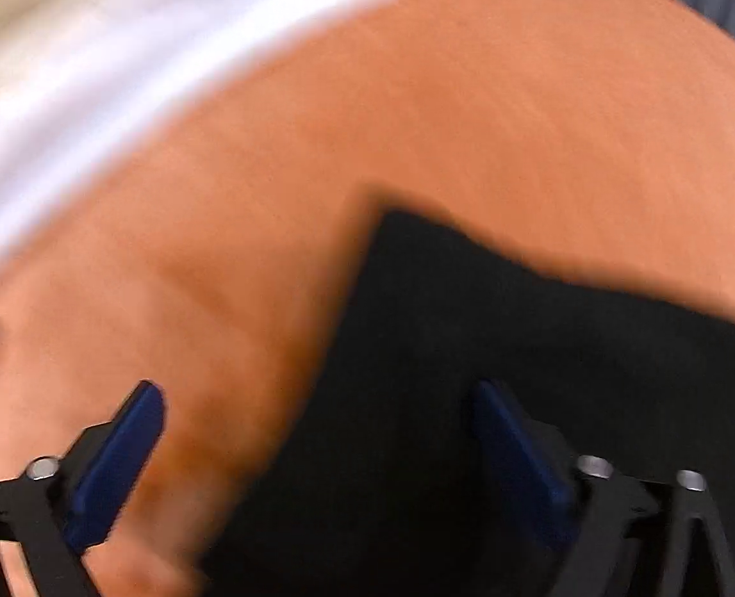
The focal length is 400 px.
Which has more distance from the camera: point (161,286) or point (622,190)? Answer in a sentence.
The more distant is point (622,190).

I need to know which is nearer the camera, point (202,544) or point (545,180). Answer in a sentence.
Point (202,544) is closer.

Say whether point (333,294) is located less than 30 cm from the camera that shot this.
yes

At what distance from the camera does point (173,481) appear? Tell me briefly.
11.3 cm, roughly.

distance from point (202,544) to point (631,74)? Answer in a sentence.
I get 48.1 cm.

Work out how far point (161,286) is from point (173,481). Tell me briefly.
Just about 8.1 cm.

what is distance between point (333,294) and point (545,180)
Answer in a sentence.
My estimate is 13.3 cm.

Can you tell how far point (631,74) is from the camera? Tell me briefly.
Depth: 29.0 cm.

